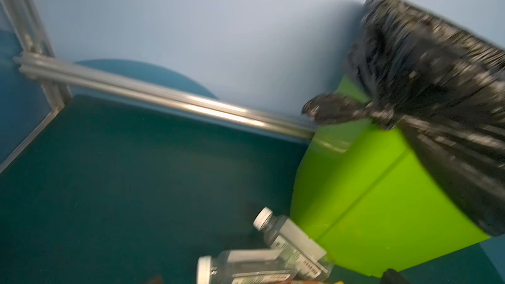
TCP correction for the bag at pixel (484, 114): 17.0 cm right / 4.1 cm up
TCP lateral offset to the white-capped bottle at pixel (304, 255): 6.4 cm right
tool tip to the white-capped bottle at pixel (304, 255) along axis: 19.2 cm
viewer distance to the white cap at pixel (259, 222): 39.5 cm
tool tip to the bag along axis: 9.9 cm
